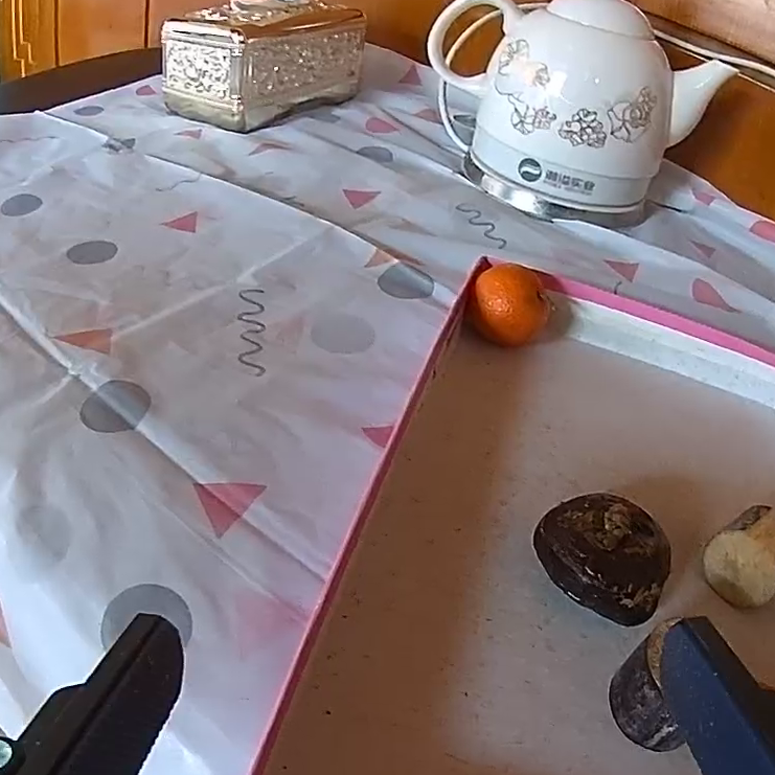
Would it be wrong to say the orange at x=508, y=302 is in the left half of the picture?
yes
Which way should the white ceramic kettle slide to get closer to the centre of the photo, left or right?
left
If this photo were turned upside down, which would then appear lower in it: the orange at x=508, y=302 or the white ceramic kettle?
the white ceramic kettle
